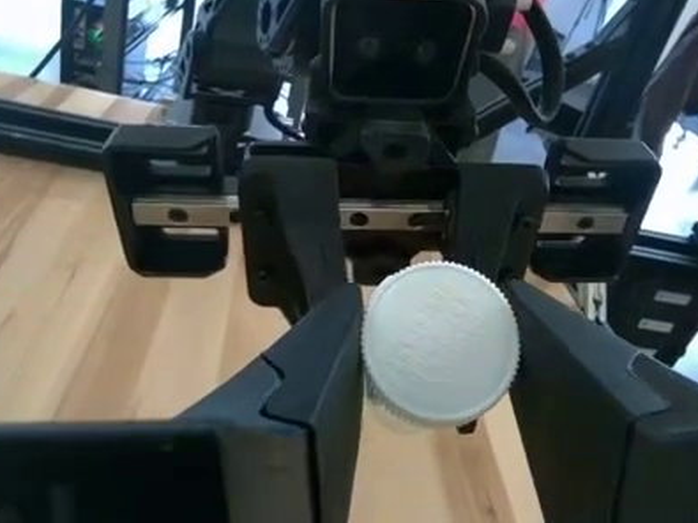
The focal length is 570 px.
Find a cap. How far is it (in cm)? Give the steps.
Position in the image: (439, 320)
Endpoints: (440, 262), (440, 426)
Size in the image = 426 - 262 = 164 px
Real size ≈ 2.6 cm
Depth = focal length × real size / size in the image = 570 × 2.6 / 164 = 9.0 cm
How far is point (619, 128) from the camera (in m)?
0.546
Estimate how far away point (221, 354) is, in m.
0.371
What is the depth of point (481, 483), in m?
0.339
